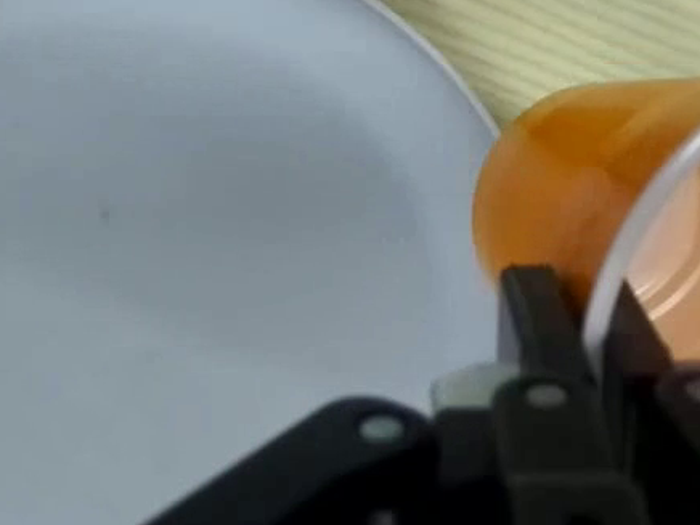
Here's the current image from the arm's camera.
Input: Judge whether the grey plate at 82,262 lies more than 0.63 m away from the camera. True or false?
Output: false
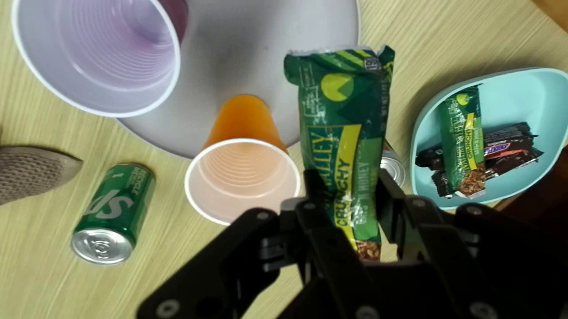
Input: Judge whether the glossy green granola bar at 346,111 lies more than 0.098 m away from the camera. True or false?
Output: true
